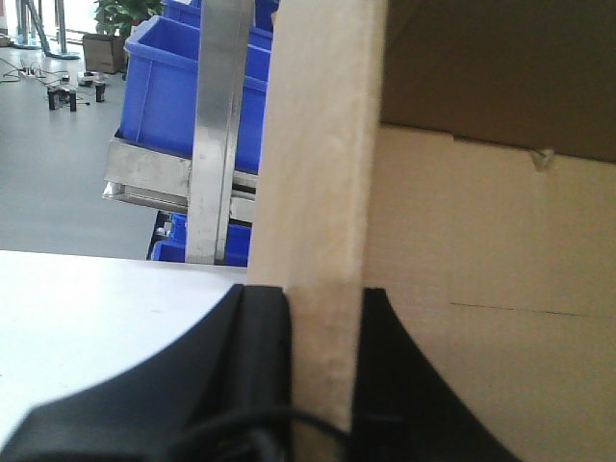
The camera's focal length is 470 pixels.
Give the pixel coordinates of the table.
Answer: (x=87, y=307)
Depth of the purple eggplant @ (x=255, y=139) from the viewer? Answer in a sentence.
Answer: I'd need a view that shows the purple eggplant, and this one doesn't.
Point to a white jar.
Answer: There isn't a white jar in this view.
